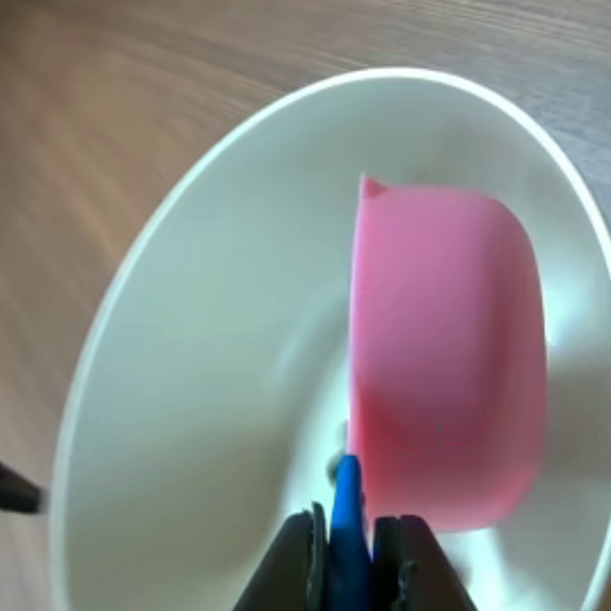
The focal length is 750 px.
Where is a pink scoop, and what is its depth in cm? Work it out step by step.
Pixel: (447, 342)
Edge pixels: (445, 529), (450, 188)
Size in pixels = sqrt((450 - 445)^2 + (529 - 188)^2) = 341 px
Real size ≈ 6.1 cm
Depth = focal length * real size / size in pixels = 750 * 6.1 / 341 = 13.4 cm
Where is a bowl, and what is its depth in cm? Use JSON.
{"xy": [209, 399], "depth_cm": 24.2}
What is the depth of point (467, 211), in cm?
13.6
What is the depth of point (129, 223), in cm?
45.0
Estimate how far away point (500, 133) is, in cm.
16.3
